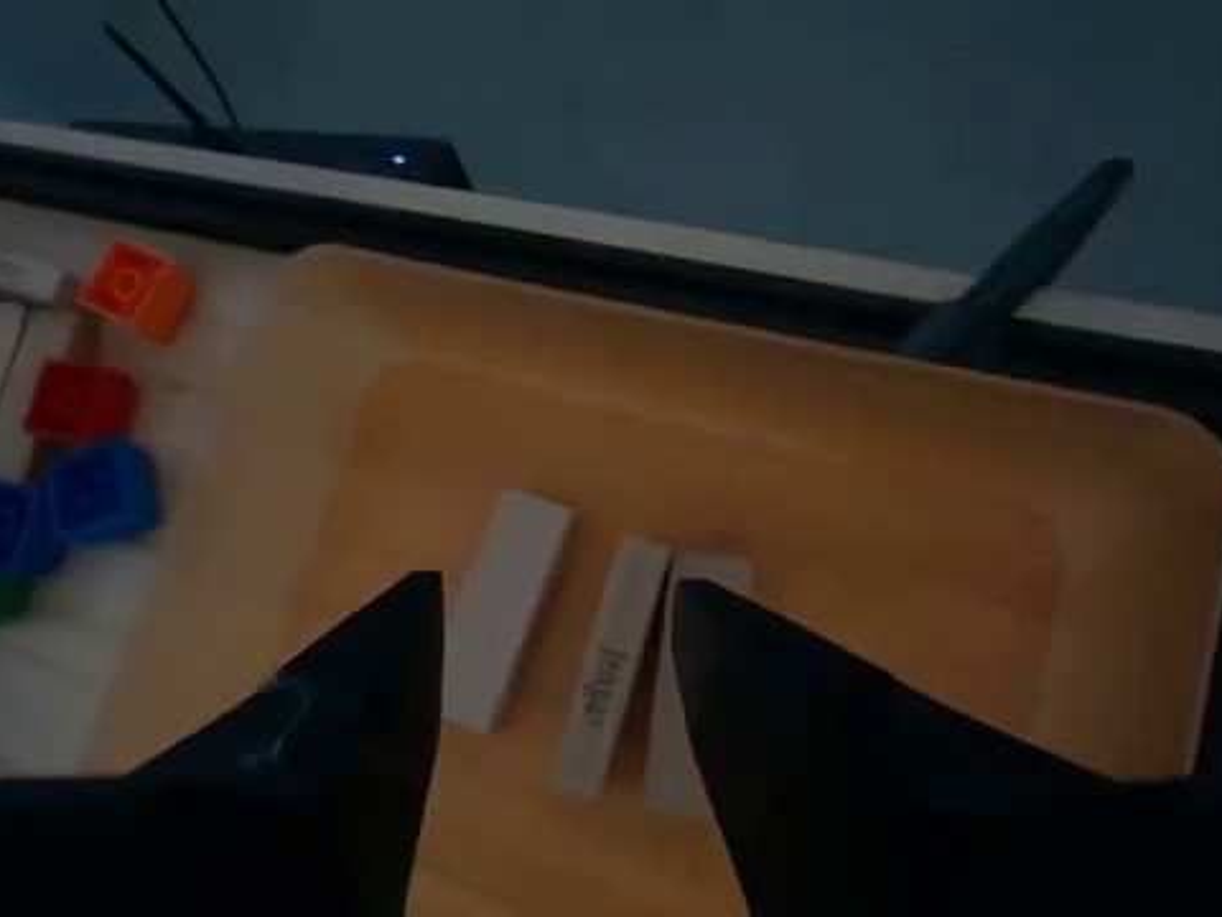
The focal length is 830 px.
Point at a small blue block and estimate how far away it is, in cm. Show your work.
Pixel: (100, 482)
Endpoints: (53, 498), (154, 484)
Span in pixels = sqrt((154 - 53)^2 + (498 - 484)^2) = 102 px
Real span: about 3.8 cm
Distance from the camera = focal length * real span / span in pixels = 830 * 3.8 / 102 = 30.9 cm
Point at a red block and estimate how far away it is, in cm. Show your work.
Pixel: (82, 406)
Endpoints: (34, 395), (134, 415)
Span in pixels = sqrt((134 - 34)^2 + (415 - 395)^2) = 102 px
Real span: about 3.9 cm
Distance from the camera = focal length * real span / span in pixels = 830 * 3.9 / 102 = 31.7 cm
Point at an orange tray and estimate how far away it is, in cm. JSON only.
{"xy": [981, 520], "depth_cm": 24.8}
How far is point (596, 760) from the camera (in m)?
0.24
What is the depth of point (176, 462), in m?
0.33
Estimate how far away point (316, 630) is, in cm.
29.6
